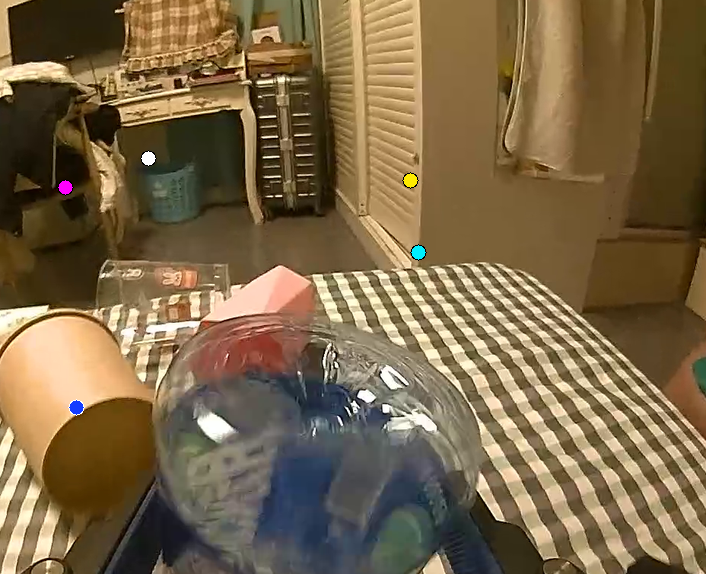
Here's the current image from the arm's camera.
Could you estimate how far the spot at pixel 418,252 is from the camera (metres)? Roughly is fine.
1.2
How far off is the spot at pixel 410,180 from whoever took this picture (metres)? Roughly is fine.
1.3
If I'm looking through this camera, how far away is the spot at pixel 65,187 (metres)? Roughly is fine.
1.4
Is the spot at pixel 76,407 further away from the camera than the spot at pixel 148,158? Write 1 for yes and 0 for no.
0
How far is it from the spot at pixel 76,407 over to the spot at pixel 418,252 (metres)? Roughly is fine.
1.1
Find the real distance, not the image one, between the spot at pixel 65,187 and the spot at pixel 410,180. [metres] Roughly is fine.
1.2
